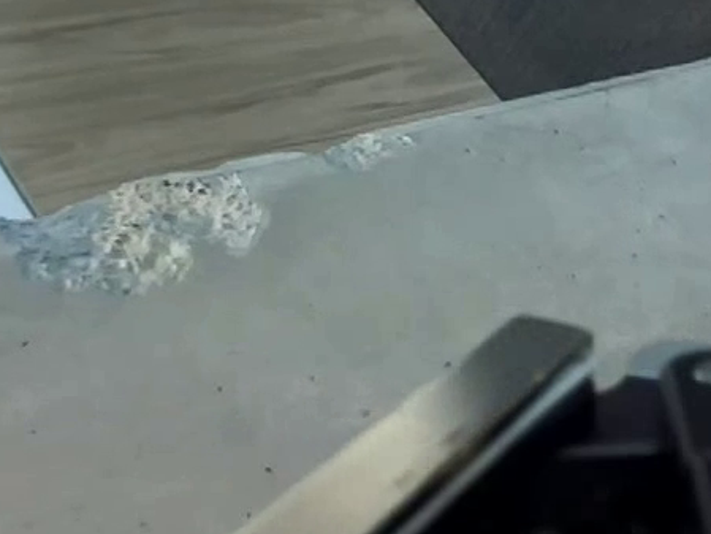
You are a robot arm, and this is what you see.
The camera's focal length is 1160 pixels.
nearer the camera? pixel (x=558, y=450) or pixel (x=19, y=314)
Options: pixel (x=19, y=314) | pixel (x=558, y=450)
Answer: pixel (x=558, y=450)
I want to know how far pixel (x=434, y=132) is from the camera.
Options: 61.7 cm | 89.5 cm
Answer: 89.5 cm
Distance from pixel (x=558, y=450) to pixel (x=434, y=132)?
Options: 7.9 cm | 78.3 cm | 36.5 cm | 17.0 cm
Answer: 78.3 cm
